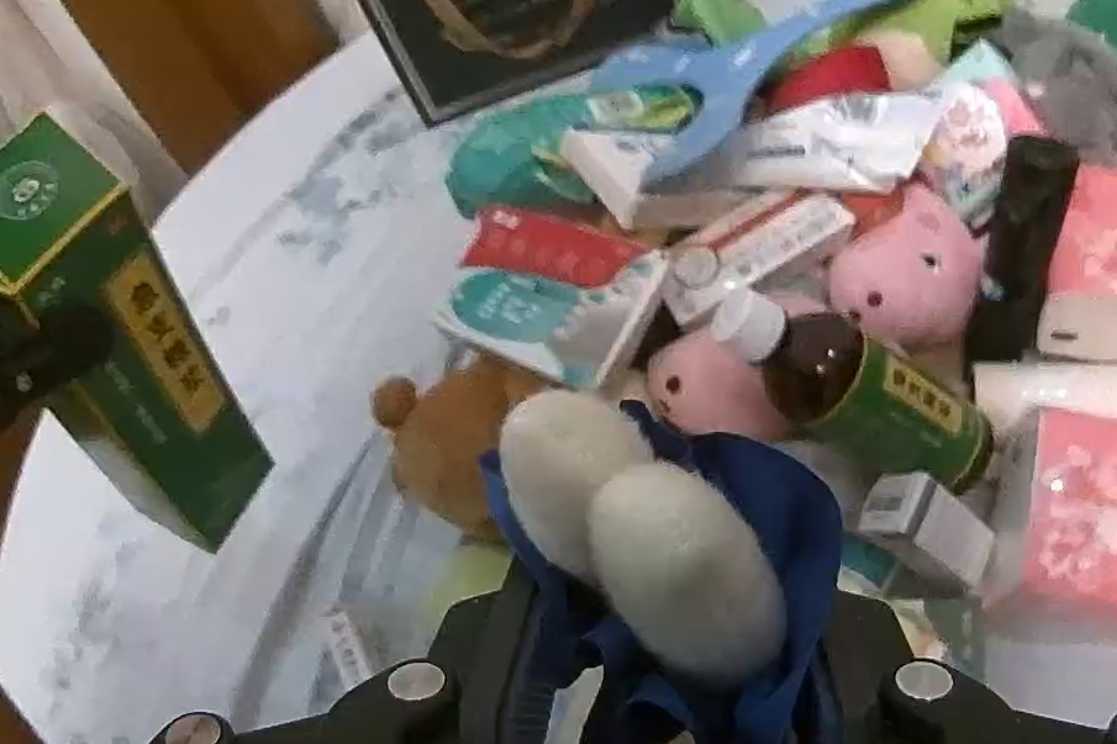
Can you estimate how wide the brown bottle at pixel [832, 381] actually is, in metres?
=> 0.048 metres.
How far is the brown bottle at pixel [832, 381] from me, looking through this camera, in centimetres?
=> 30.7 centimetres.
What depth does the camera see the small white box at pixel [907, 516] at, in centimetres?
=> 31.2 centimetres.
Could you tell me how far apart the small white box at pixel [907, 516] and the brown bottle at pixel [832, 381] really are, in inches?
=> 2.7 inches.
